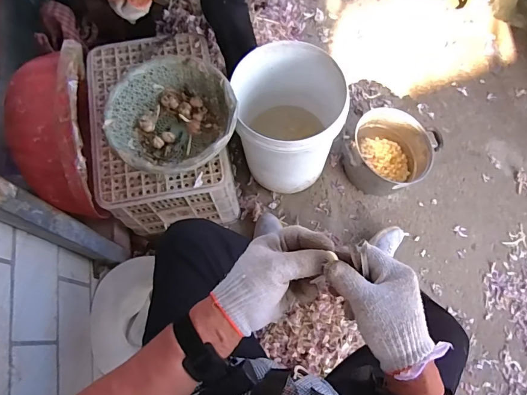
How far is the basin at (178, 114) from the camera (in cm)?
101.6
